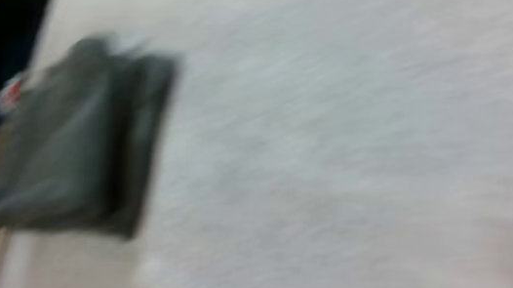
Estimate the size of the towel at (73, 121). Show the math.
True size ≈ 16.0 cm
Endpoints: (47, 230), (94, 37)
Apparent size = √((94 − 47)² + (230 − 37)²) = 199 px
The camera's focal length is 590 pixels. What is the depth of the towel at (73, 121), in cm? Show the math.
Distance = focal length × true size / apparent size = 590 × 16.0 / 199 = 47.4 cm
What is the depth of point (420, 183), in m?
0.336
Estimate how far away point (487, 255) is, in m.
0.304
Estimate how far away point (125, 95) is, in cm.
49.1
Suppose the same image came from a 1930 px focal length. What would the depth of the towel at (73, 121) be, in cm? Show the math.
Distance = focal length × true size / apparent size = 1930 × 16.0 / 199 = 155.2 cm
